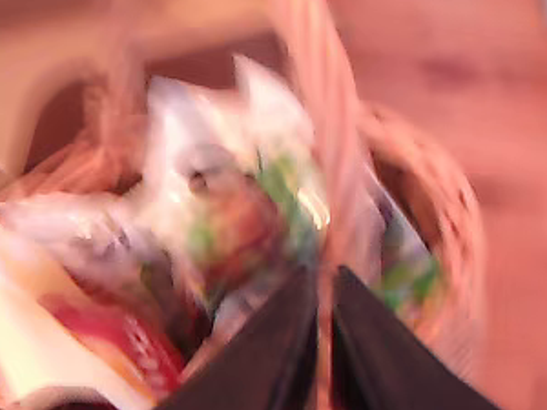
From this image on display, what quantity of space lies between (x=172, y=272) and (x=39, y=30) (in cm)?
35.5

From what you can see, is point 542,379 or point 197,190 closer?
point 197,190

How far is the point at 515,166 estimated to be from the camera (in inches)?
21.73

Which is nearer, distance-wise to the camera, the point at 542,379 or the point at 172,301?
the point at 172,301

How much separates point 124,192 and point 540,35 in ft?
1.448

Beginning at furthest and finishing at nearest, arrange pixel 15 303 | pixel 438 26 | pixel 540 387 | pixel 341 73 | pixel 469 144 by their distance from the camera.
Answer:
pixel 438 26 → pixel 469 144 → pixel 540 387 → pixel 15 303 → pixel 341 73

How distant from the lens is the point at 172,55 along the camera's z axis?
48.9 cm

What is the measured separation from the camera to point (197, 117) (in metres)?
0.360

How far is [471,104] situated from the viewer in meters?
0.609

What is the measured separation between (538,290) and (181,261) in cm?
23.4

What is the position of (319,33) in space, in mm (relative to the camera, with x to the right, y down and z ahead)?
(13, -49, 233)

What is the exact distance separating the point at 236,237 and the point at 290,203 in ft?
0.081

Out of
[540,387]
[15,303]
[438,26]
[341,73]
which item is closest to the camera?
[341,73]

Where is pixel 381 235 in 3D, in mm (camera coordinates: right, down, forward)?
(45, 13, 342)

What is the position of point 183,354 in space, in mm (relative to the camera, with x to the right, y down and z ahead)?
(-37, 62, 354)

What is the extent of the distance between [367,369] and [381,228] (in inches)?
9.72

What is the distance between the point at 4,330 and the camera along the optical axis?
28.9 centimetres

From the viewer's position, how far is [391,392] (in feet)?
0.302

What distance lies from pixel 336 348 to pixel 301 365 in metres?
0.010

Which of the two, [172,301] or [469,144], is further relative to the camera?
[469,144]

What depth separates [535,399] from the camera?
0.415 metres

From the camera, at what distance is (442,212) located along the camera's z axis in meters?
0.361

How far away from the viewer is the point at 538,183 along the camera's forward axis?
1.764 ft
